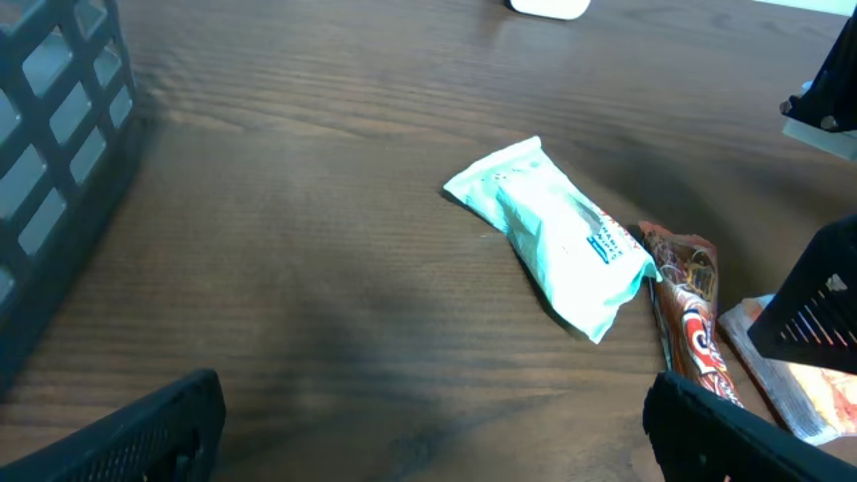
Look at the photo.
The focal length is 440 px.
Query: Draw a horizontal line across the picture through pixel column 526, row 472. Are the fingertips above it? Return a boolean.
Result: True
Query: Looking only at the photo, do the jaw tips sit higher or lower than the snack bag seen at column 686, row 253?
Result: Lower
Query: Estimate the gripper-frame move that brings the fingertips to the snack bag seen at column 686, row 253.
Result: 15.1 centimetres right, 4.6 centimetres down and 15.5 centimetres forward
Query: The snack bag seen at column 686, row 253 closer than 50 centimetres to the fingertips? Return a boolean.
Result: True
